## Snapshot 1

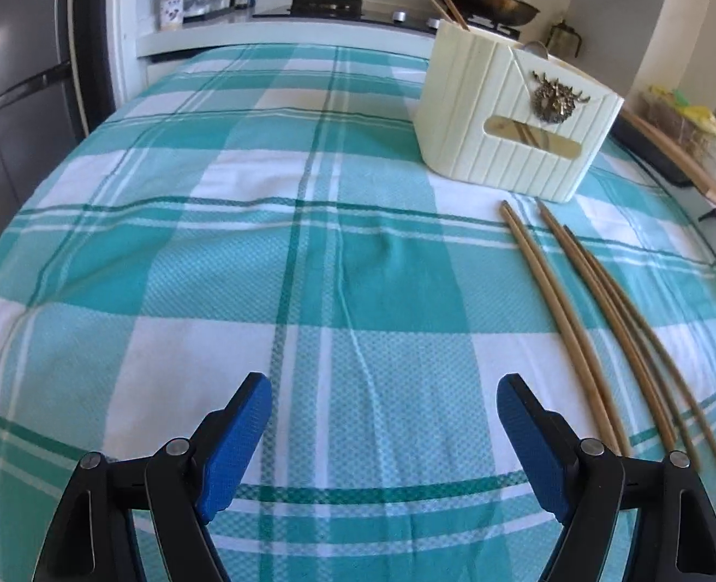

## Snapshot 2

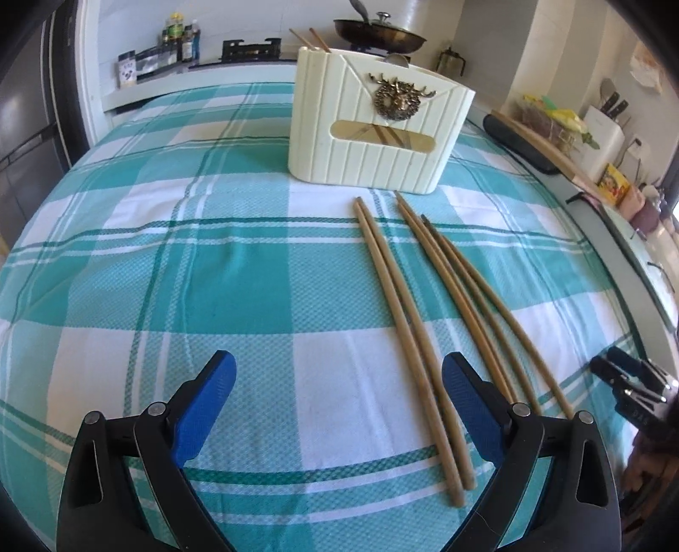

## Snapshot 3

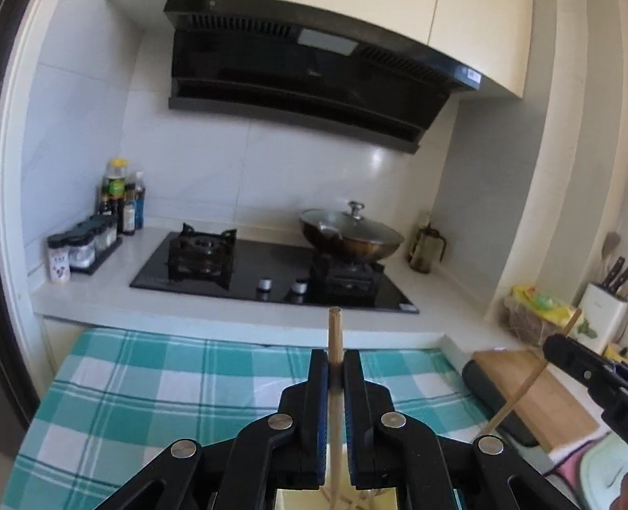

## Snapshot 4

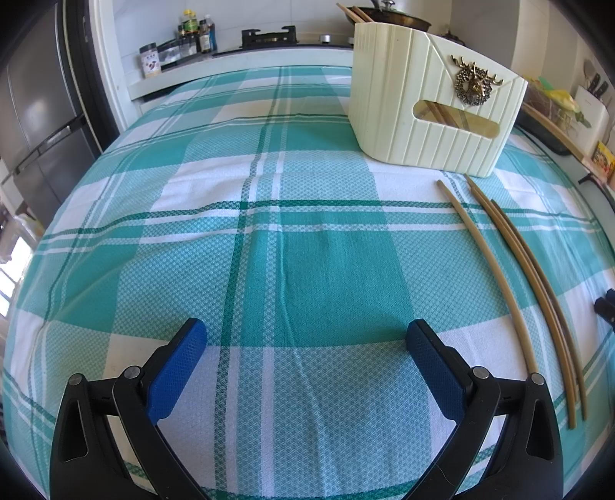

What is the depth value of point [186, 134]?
23.8 cm
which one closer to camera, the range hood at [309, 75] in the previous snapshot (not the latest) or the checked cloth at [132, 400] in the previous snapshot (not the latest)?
the checked cloth
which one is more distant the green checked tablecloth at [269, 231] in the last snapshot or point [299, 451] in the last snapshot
the green checked tablecloth at [269, 231] in the last snapshot
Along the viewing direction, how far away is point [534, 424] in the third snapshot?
39.9 cm
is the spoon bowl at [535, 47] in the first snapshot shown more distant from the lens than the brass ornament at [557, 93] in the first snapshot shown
yes
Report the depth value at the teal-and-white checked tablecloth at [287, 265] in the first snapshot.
18.0 cm
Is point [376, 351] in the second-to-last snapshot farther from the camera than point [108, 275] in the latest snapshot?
yes
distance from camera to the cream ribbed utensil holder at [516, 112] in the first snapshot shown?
20.6 cm
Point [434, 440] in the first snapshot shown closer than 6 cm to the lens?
no
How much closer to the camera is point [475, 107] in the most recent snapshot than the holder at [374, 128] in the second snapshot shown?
5.9 cm
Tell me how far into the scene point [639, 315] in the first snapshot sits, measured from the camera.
18.8 cm
